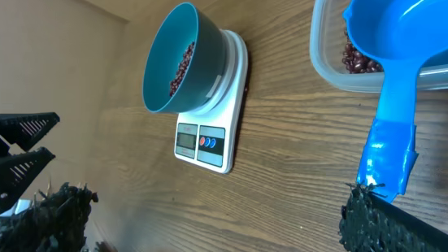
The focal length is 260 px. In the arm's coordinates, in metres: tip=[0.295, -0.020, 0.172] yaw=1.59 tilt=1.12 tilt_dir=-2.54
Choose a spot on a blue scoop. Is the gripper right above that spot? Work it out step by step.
Blue scoop: pixel (412, 15)
Where the gripper would land: (397, 212)
Offset right in the image ≈ 0.056 m
Offset up in the image ≈ 0.137 m
Image right, in the arm's axes = (cos(yaw), sin(yaw)) = (cos(1.59), sin(1.59)) = (-0.019, 1.000)
Image up, in the arm's axes = (-sin(yaw), cos(yaw)) = (-1.000, -0.019)
Move = offset right * image right + offset up * image up = 0.056 * (-0.019, 1.000) + 0.137 * (-1.000, -0.019) = (-0.138, 0.053) m
New position = tip + move = (0.295, -0.020) + (-0.138, 0.053) = (0.157, 0.033) m
Distance to move = sqrt((-0.138)^2 + 0.053^2) = 0.148 m
Lined up (within 0.02 m)? 0.148 >= 0.02, so no
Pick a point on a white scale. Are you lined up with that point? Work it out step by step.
White scale: pixel (208, 124)
Where the gripper would land: (397, 212)
Offset right in the image ≈ -0.223 m
Offset up in the image ≈ 0.129 m
Image right, in the arm's axes = (cos(yaw), sin(yaw)) = (cos(1.59), sin(1.59)) = (-0.019, 1.000)
Image up, in the arm's axes = (-sin(yaw), cos(yaw)) = (-1.000, -0.019)
Move = offset right * image right + offset up * image up = -0.223 * (-0.019, 1.000) + 0.129 * (-1.000, -0.019) = (-0.125, -0.225) m
New position = tip + move = (0.295, -0.020) + (-0.125, -0.225) = (0.170, -0.245) m
Distance to move = sqrt((-0.125)^2 + (-0.225)^2) = 0.257 m
Lined up (within 0.02 m)? 0.257 >= 0.02, so no
